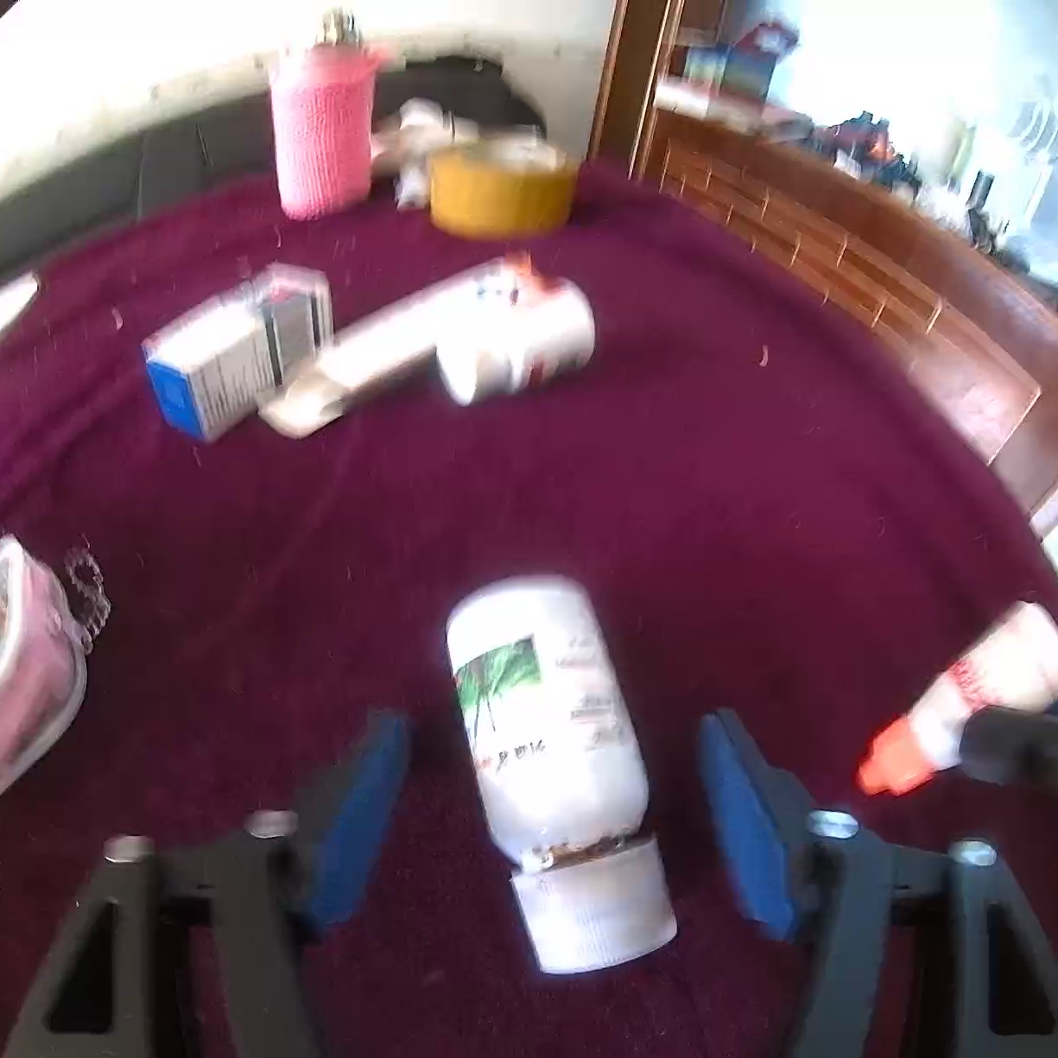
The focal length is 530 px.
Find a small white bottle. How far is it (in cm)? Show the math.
Location: (554, 746)
Edges: (480, 793), (638, 752)
Apparent size = sqrt((638 - 480)^2 + (793 - 752)^2) = 163 px
True size ≈ 3.1 cm
Depth = focal length * true size / apparent size = 530 * 3.1 / 163 = 10.1 cm
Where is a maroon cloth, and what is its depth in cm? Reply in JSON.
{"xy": [784, 540], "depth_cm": 17.0}
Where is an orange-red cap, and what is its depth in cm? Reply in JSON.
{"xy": [894, 765], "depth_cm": 11.5}
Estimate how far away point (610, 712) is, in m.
0.099
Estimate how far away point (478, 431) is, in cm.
17.9
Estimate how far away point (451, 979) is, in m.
0.088
